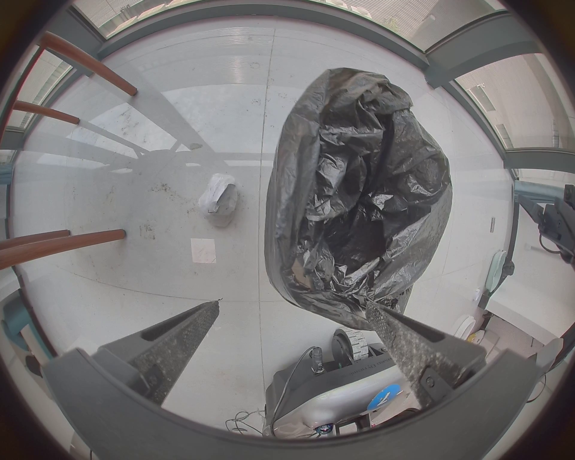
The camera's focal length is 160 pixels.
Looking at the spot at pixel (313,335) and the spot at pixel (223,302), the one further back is the spot at pixel (313,335).
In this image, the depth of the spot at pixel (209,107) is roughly 293mm.
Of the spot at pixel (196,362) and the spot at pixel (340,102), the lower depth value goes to the spot at pixel (340,102).
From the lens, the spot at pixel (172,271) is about 350mm away.
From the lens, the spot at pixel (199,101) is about 285mm away.
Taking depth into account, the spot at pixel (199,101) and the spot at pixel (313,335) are 750mm apart.
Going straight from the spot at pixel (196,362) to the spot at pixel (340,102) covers 753mm.
